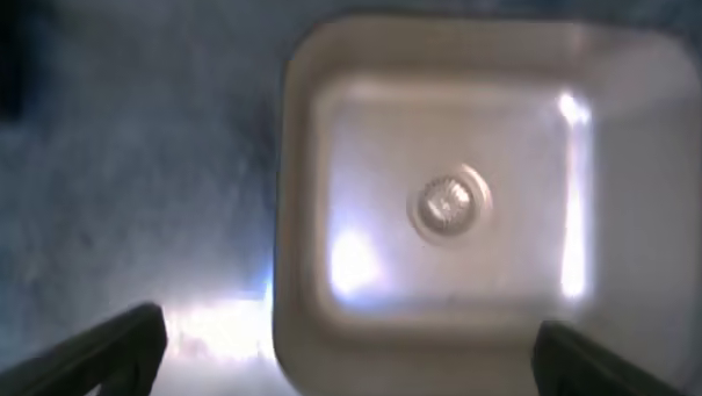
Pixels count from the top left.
Give me the range from the camera to the surface at (20, 19). Roughly is fine. Reply in plain English.
The camera's distance to the surface at (20, 19) comes out to 343 mm.

What's the depth of the surface at (244, 87) in this frame? Roughly is fine. Reply in plain English.
The camera's distance to the surface at (244, 87) comes out to 364 mm.

Estimate, in the real 3D scene, the distance from the surface at (57, 384) to the surface at (2, 275). Roughly is fine. Reply in plain English.
The estimated distance from the surface at (2, 275) to the surface at (57, 384) is 411 mm.

In this image, which is closer: the surface at (2, 275) or the surface at (57, 384)? Reply in plain English.
Depth-wise, of the surface at (2, 275) and the surface at (57, 384), the nearer is the surface at (57, 384).

Depth estimate for the surface at (396, 132), please. Roughly is fine. Reply in plain English.
The depth of the surface at (396, 132) is 364 mm.

Find the depth of the surface at (435, 117). Roughly is fine. Reply in plain English.
The distance from the camera to the surface at (435, 117) is 363 mm.

What's the depth of the surface at (616, 230) in this frame? Roughly is fine. Reply in plain English.
The surface at (616, 230) is at a depth of 354 mm.

